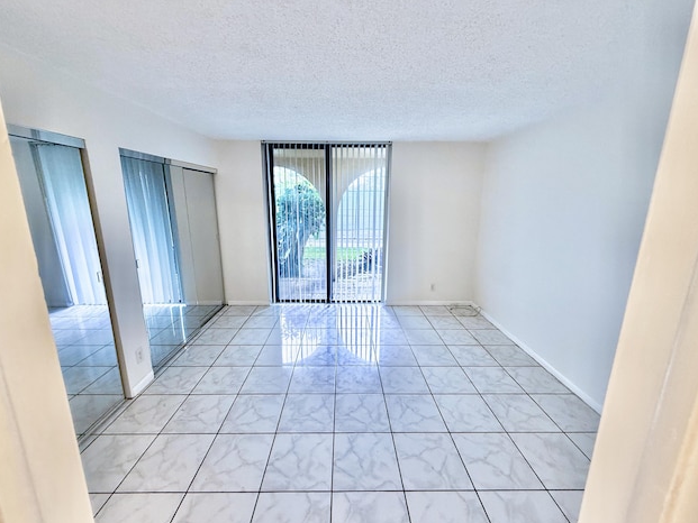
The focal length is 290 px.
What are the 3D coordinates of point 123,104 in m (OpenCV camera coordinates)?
(-1.70, -1.18, 2.14)

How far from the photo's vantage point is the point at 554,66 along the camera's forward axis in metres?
1.66

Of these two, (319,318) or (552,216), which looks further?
(319,318)

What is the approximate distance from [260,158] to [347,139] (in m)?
1.18

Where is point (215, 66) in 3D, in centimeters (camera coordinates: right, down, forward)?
(-77, -113, 165)

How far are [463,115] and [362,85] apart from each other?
1137mm

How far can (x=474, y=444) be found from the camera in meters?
1.84

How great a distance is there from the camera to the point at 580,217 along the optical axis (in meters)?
2.23

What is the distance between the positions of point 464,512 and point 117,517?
1.71 meters

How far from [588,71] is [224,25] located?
205 cm

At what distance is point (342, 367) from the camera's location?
2.66 m

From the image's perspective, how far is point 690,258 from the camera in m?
0.38

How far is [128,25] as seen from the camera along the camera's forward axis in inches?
50.1

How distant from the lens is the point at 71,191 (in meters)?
1.92

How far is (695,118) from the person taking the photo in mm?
381

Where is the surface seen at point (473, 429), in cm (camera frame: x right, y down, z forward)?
(85, 115, 196)

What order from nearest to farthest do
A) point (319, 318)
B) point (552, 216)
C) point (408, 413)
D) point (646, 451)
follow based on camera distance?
point (646, 451)
point (408, 413)
point (552, 216)
point (319, 318)

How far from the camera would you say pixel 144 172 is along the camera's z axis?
248 cm

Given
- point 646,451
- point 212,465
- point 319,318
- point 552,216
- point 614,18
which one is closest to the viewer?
point 646,451

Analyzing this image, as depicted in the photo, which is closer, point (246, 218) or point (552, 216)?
point (552, 216)

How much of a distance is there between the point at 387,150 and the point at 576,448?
3483 millimetres

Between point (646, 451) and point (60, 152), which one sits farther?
point (60, 152)

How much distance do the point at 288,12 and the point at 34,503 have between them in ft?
5.31
